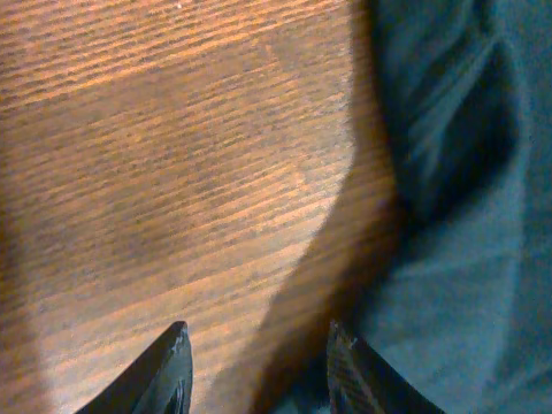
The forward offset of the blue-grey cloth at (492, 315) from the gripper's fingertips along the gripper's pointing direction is 0.03 meters.
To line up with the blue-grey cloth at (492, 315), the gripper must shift right.
